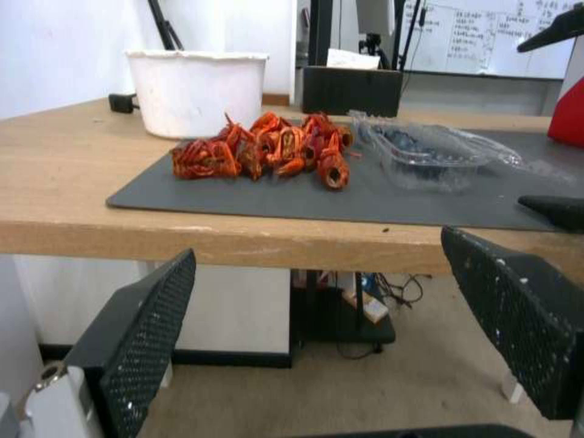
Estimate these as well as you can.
Seen from the camera, of the surface at (x=209, y=165) and the surface at (x=66, y=48) the further one is the surface at (x=66, y=48).
By my estimate, the container at (x=426, y=155) is 280 millimetres from the camera.
The distance between the lens and the surface at (x=241, y=173) is 321 millimetres.
The surface at (x=66, y=48) and the container at (x=426, y=155) sit about 976 millimetres from each other.
